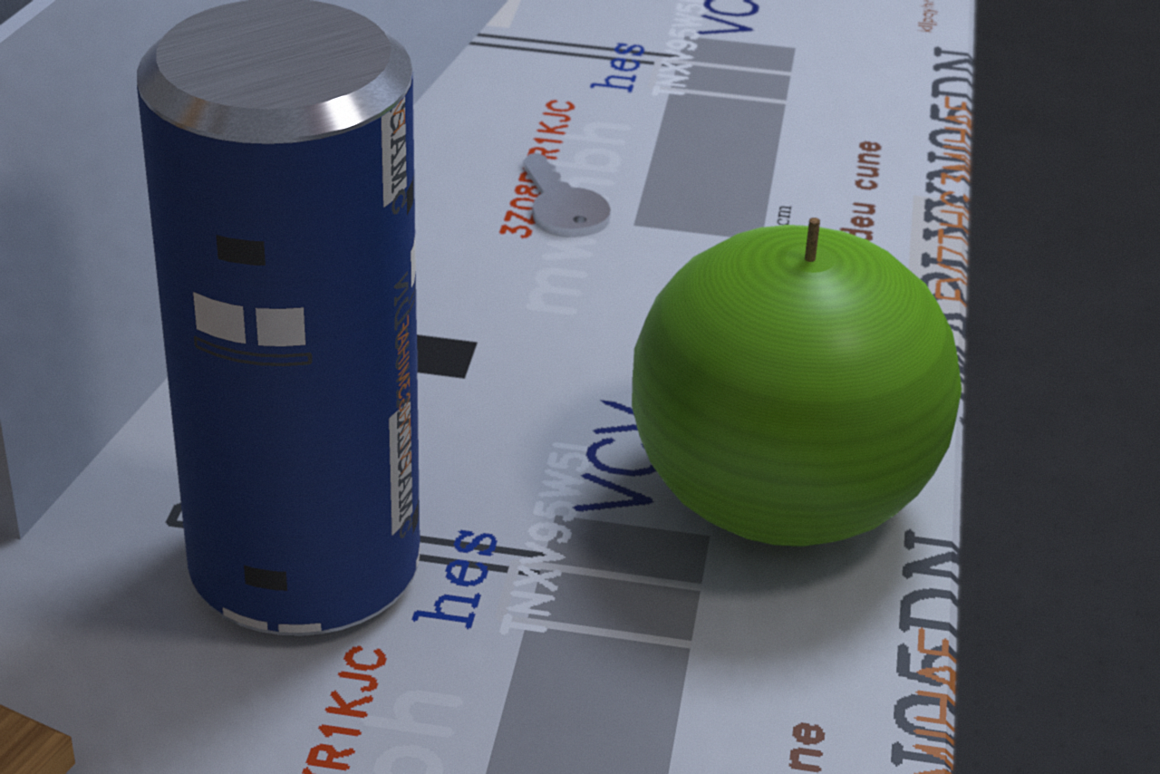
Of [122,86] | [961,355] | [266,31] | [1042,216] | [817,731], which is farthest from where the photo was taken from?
[1042,216]

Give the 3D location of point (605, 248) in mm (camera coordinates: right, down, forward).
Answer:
(7, -40, 593)

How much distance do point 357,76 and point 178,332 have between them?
0.219 feet

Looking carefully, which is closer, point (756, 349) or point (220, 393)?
point (220, 393)

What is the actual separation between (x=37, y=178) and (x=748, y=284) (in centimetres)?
15.8

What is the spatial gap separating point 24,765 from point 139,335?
135 millimetres

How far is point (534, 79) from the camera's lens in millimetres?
671

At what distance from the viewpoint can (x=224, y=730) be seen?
0.44 metres

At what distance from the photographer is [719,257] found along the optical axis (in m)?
0.47

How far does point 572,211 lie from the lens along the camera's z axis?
0.60 meters

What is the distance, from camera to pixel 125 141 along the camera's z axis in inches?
19.19

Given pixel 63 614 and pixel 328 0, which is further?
pixel 328 0

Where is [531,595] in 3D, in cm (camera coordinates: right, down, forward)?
(-1.1, 4.8, 47.6)

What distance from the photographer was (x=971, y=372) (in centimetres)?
158.3

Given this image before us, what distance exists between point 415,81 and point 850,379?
0.25 metres

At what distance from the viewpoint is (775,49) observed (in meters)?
0.69

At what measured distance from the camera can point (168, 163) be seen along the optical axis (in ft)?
1.29

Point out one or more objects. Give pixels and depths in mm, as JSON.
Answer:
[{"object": "can", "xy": [288, 307], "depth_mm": 405}]
